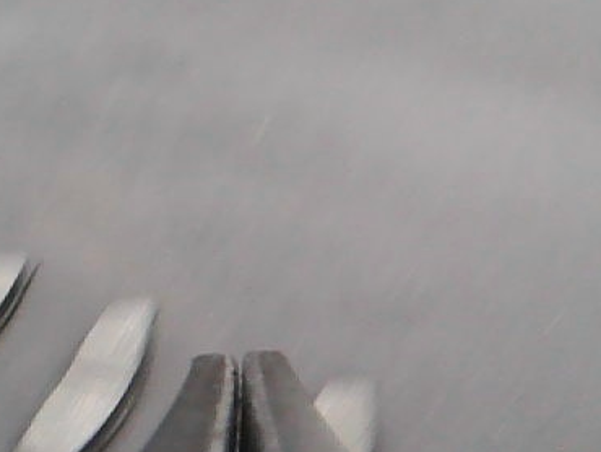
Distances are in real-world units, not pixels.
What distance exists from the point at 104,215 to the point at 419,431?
0.23 m

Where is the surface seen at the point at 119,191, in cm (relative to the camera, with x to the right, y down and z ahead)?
(-11.7, -2.3, 51.4)

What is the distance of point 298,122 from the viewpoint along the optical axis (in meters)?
0.58

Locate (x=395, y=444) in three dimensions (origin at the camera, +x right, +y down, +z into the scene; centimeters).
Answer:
(4.3, 10.0, 37.8)

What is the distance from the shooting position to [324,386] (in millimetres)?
401

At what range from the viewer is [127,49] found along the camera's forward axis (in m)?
0.66

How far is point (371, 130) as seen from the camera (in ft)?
1.90

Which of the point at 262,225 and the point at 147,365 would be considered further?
the point at 262,225

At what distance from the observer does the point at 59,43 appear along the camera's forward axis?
26.10 inches

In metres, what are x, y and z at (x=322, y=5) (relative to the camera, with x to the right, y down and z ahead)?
(0.019, -0.199, 0.730)

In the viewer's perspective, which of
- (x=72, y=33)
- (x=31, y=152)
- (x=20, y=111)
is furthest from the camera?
(x=72, y=33)

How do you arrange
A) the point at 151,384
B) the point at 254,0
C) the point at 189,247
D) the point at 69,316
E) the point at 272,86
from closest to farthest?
the point at 151,384 → the point at 69,316 → the point at 189,247 → the point at 272,86 → the point at 254,0

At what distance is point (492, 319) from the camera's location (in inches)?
17.40

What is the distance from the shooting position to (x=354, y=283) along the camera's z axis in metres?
0.46

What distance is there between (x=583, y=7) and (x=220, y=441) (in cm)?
73.2

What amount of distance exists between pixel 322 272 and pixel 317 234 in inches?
1.28

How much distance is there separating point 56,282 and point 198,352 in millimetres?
97

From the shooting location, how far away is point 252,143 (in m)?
0.56

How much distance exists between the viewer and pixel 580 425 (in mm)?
393

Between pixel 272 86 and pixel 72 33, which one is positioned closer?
pixel 272 86

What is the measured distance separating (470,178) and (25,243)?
286 mm

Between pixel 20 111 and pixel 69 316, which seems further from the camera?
pixel 20 111

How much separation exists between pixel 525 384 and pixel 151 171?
0.27m
